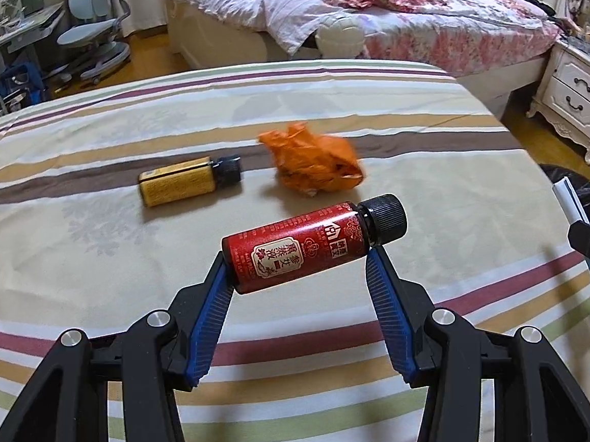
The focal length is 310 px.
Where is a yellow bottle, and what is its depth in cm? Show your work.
Location: (189, 182)
Endpoints: (186, 161), (194, 197)
Size in pixels = √((194 - 186)² + (197 - 161)²) = 37 px
Real size ≈ 2.4 cm
Depth = focal length × real size / size in pixels = 310 × 2.4 / 37 = 20.1 cm
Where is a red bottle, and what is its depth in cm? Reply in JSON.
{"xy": [298, 249], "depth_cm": 10.8}
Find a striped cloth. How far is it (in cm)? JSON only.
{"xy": [41, 246], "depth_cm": 16.7}
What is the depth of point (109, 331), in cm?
13.4
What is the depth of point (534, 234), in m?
0.187
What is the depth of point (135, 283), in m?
0.157
